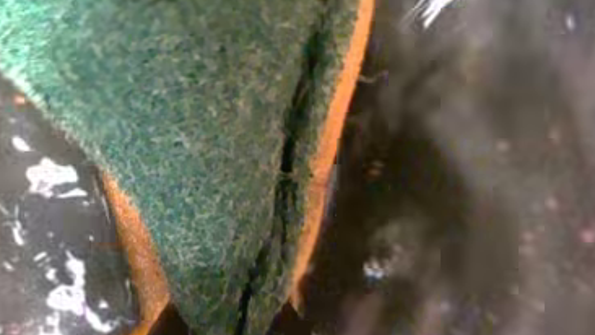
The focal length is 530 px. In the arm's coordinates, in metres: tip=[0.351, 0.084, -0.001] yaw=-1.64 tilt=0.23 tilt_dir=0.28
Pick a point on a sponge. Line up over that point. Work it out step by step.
Sponge: at (199, 70)
Where the gripper would land: (228, 301)
Error right in the picture ≈ -0.004 m
Error up in the picture ≈ 0.043 m
Picture right, in the arm's axes = (cos(yaw), sin(yaw)) = (cos(-1.64), sin(-1.64)) = (-0.069, -0.998)
Picture up, in the arm's axes = (-sin(yaw), cos(yaw)) = (0.998, -0.069)
Move = error right * picture right + error up * picture up = -0.004 * (-0.069, -0.998) + 0.043 * (0.998, -0.069) = (0.043, 0.001) m
Goal = tip + move = (0.351, 0.084) + (0.043, 0.001) = (0.394, 0.085) m
Distance to move = sqrt(0.043^2 + 0.001^2) = 0.043 m
Lined up before moving (within 0.02 m)? 0.043 >= 0.02, so no
